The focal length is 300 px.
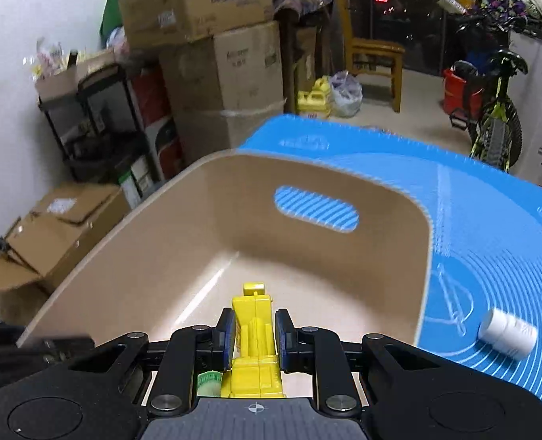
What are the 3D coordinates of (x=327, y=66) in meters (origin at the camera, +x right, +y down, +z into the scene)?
(0.367, -0.983, 1.694)

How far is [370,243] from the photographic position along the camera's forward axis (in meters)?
0.249

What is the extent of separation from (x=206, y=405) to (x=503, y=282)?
1.205ft

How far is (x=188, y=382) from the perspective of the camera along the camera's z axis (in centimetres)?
6.0

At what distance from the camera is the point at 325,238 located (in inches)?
10.88

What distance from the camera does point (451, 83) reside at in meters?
1.586

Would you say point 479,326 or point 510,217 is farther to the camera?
point 510,217

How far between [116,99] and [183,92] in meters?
0.255

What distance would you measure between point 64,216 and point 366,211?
902mm

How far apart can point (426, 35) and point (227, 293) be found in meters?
3.140

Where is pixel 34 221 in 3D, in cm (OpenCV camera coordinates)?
(-75.5, -1.6, 73.2)

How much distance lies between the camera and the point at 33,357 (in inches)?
4.44

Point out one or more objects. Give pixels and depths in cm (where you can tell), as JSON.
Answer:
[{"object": "white cylinder", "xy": [508, 333]}, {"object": "yellow plastic toy", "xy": [254, 327], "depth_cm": 11.8}]

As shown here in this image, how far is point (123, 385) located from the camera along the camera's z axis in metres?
0.058

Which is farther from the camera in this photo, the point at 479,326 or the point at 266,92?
the point at 266,92

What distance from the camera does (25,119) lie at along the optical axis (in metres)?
0.771

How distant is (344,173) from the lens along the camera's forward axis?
232 millimetres

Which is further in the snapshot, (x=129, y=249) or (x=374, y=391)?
(x=129, y=249)
